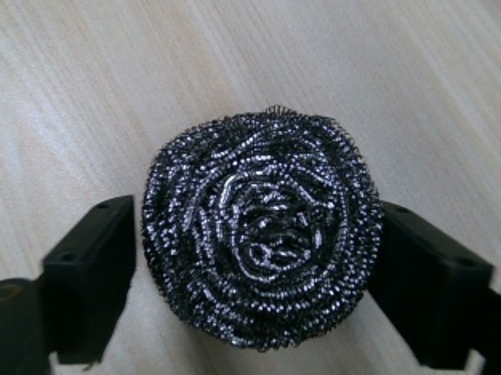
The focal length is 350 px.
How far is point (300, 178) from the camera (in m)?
0.07
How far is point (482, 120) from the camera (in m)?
0.11
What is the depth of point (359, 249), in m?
0.07
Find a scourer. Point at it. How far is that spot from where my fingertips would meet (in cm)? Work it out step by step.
Where the fingertips would meet: pixel (239, 212), depth ≈ 11.2 cm
Scourer: pixel (263, 212), depth ≈ 6.5 cm
Ahead = object depth - fingertip depth = 6.5 - 11.2 = -4.7 cm
Right of the fingertips ≈ 0.1 cm
Down from the fingertips ≈ -0.3 cm
Total distance = √(ahead² + right² + down²) = √((-4.7)² + 0.1² + (-0.3)²) = 4.7 cm
